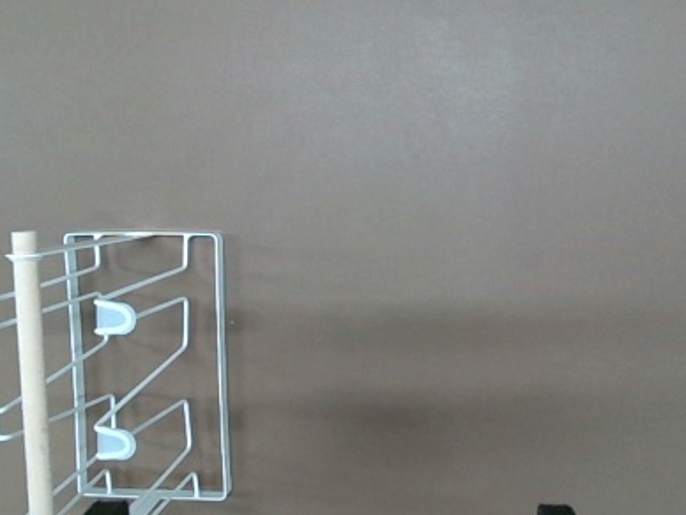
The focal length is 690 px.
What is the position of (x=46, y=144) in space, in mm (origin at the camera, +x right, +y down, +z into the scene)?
(-241, -92, 569)

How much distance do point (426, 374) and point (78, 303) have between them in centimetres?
29.3

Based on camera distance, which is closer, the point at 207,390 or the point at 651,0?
the point at 651,0

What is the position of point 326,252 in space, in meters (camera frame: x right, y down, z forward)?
(-0.013, -0.004, 0.548)

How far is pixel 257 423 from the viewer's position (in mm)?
575

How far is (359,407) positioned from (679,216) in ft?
0.958

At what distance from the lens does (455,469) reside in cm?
55.7

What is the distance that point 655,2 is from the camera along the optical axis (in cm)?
49.0

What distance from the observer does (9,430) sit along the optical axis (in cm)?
44.1

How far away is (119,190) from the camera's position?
56.5 centimetres

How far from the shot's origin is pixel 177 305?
57.0 cm

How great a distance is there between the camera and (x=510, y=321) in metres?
0.535

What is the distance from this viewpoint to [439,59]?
517mm

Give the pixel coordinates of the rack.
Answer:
(145, 370)

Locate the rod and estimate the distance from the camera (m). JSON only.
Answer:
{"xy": [34, 388], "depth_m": 0.407}

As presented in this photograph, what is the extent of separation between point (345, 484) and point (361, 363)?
4.12 inches

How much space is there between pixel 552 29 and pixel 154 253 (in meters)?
0.358

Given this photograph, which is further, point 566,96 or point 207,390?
point 207,390
